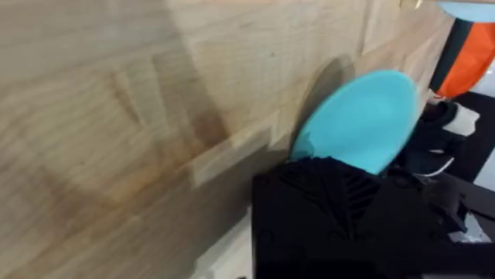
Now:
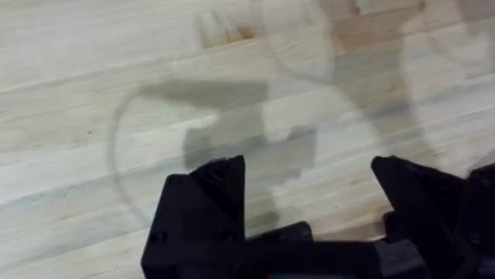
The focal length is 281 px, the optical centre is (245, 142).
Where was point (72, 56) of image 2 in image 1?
out of view
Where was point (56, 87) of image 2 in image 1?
out of view
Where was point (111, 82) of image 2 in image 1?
out of view
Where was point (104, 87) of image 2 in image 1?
out of view
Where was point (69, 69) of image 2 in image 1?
out of view
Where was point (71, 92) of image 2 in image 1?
out of view
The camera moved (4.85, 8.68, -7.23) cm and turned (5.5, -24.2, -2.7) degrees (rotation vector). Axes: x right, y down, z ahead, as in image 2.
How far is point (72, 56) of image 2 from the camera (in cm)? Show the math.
In image 1: out of view, so can't triangulate
Estimated depth ≈ 24.1 cm
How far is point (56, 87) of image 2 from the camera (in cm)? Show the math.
In image 1: out of view, so can't triangulate
Estimated depth ≈ 24.0 cm
